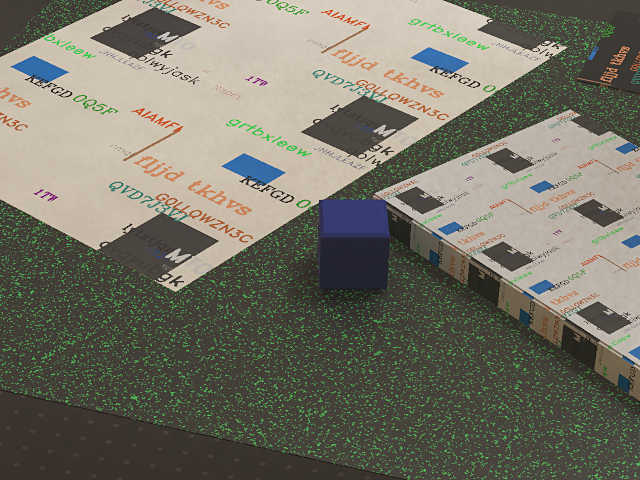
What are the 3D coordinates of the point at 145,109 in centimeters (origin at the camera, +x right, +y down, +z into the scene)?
(-8.5, -6.4, 91.9)

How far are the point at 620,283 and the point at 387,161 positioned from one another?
0.151 meters

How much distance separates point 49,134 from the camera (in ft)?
2.943

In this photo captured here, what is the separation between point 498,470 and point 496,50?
335 mm

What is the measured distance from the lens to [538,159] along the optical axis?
0.859 m

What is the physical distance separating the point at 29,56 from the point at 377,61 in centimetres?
17.8

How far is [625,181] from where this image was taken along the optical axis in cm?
84.5

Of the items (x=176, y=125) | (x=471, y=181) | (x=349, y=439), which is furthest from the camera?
(x=176, y=125)

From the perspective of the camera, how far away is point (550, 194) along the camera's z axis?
32.85 inches

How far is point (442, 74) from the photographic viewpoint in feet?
3.135

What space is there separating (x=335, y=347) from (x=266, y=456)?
1059mm

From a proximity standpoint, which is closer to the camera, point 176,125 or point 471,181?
point 471,181

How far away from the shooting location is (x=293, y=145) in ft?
2.932

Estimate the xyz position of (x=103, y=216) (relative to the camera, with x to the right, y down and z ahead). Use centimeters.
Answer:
(-9.7, -1.0, 83.8)

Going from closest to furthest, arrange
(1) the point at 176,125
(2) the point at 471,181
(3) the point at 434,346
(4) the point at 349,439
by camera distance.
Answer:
(4) the point at 349,439
(3) the point at 434,346
(2) the point at 471,181
(1) the point at 176,125

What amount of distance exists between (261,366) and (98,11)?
32.3cm

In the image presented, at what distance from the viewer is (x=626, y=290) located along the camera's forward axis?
30.46 inches

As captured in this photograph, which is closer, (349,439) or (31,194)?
(349,439)

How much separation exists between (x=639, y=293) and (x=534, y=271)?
1.74 inches

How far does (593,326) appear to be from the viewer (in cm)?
75.2

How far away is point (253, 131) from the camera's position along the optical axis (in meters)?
0.904

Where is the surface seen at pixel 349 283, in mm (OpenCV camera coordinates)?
(12, 18, 793)
